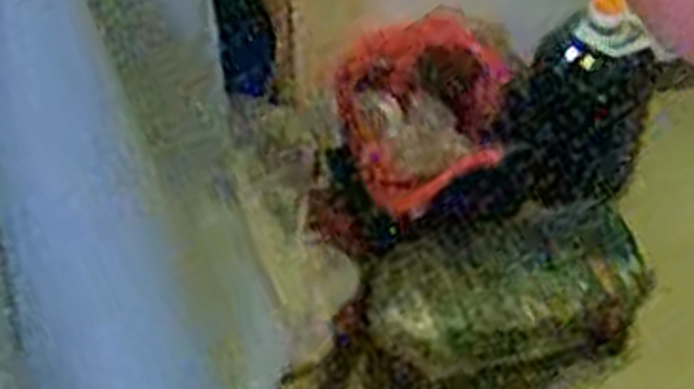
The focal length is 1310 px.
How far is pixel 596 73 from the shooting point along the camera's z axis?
1593 mm

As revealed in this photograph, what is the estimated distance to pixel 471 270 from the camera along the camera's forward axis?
1531 millimetres

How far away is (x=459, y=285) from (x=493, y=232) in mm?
78

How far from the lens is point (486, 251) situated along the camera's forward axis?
1.54 metres

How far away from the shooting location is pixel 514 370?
4.999 ft

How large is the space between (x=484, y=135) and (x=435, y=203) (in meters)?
0.10

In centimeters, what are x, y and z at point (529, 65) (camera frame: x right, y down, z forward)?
(22.7, -16.0, 162.9)

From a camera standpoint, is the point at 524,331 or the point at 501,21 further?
the point at 501,21

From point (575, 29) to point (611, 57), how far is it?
0.196 feet

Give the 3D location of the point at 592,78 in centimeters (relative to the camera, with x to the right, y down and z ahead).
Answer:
(29.8, -14.1, 159.3)

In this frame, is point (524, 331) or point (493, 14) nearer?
point (524, 331)

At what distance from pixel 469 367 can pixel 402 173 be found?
9.52 inches

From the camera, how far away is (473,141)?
1.58 meters

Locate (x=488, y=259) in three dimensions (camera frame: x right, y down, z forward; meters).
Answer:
(0.165, 0.075, 1.533)

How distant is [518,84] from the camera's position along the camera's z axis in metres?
1.61

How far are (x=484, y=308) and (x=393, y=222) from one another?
0.15m

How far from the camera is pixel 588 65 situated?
1.61 meters

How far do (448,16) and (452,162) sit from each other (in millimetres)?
182

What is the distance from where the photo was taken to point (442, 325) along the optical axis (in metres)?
1.52

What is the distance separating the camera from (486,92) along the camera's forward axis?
1.59 meters
